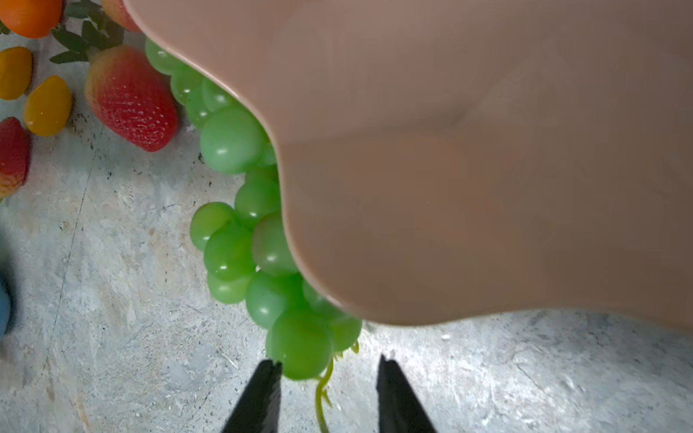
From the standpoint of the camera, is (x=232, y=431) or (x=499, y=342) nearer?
(x=232, y=431)

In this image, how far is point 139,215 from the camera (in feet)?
0.707

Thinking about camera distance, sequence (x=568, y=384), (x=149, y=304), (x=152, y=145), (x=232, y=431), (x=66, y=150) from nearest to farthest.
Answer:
(x=232, y=431)
(x=568, y=384)
(x=152, y=145)
(x=149, y=304)
(x=66, y=150)

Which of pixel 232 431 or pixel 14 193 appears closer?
pixel 232 431

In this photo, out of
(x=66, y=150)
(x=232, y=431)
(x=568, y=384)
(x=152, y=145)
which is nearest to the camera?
(x=232, y=431)

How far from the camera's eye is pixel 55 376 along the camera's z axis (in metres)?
0.273

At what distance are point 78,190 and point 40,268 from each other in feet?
0.253

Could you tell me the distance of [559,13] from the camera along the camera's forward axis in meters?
0.110

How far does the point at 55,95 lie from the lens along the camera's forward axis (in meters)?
0.217

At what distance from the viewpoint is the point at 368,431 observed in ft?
0.550

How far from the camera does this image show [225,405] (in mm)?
202

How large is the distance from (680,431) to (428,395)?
7.3cm

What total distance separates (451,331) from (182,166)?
152 millimetres

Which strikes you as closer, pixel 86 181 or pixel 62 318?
pixel 86 181

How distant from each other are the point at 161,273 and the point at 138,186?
0.166 ft

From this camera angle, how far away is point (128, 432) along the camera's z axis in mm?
241

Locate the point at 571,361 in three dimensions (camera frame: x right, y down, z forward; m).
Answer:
(0.073, 0.043, 0.133)

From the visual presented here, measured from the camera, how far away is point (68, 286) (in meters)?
0.255

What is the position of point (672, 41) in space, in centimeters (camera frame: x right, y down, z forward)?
(8.8, -4.5, 10.2)

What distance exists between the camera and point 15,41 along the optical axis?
25.6 cm

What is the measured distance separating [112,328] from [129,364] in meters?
0.025

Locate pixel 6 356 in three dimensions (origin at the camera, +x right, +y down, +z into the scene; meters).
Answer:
(-0.284, 0.109, 0.303)

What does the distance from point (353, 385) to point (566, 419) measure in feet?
0.250
